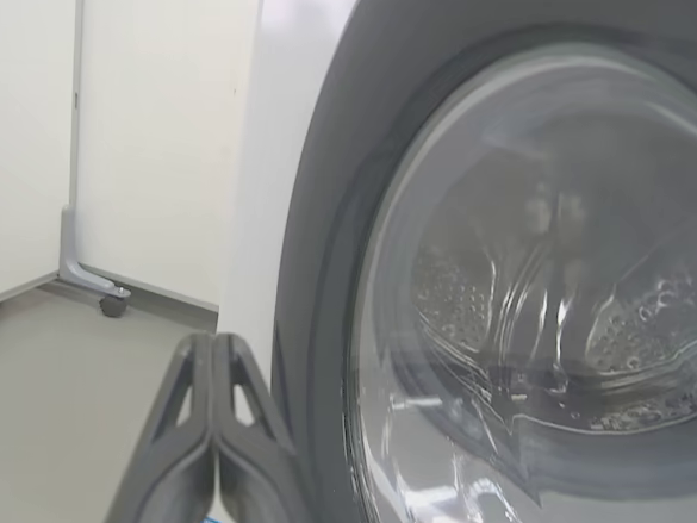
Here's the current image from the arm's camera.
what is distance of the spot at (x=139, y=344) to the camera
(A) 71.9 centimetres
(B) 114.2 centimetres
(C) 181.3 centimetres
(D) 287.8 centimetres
(B)
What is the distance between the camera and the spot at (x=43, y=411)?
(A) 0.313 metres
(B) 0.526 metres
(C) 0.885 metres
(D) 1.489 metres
(C)
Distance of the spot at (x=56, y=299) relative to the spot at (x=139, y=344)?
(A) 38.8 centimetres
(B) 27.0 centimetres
(B)
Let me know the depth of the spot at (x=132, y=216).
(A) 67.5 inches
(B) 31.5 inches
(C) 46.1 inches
(C)
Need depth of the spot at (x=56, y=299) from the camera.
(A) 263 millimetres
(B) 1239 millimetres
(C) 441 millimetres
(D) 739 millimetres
(B)
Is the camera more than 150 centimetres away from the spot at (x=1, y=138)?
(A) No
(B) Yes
(A)
